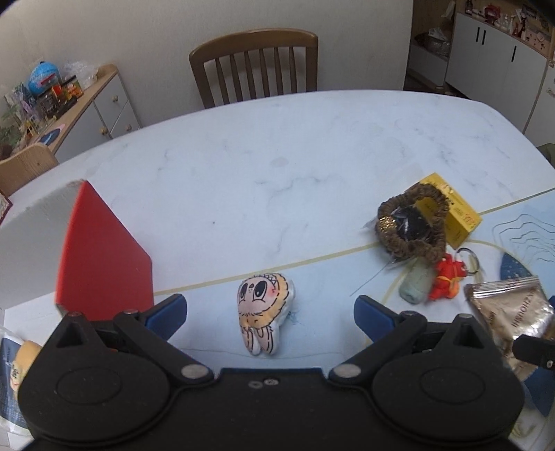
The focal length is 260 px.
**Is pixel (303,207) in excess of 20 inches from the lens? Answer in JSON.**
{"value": false}

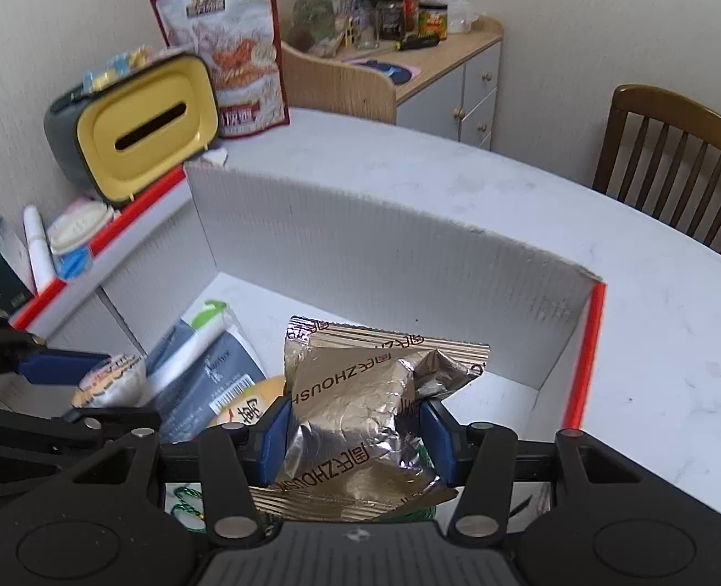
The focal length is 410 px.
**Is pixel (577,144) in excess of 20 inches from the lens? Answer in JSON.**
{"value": true}

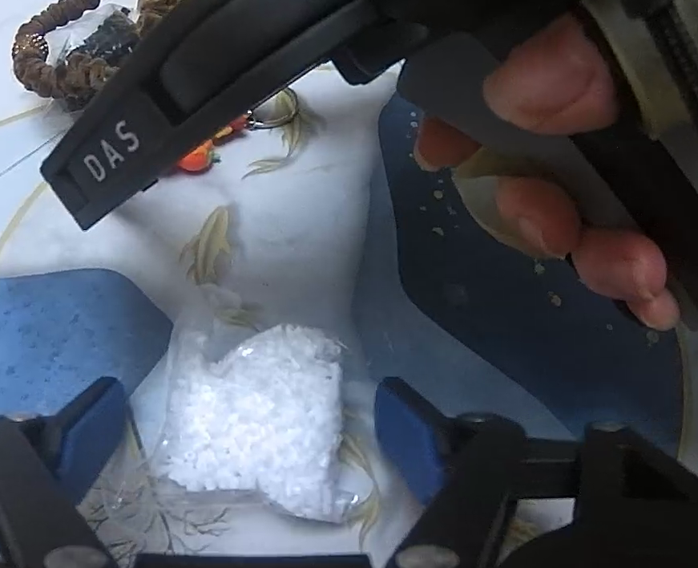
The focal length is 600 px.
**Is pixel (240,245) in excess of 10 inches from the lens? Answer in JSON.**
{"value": false}

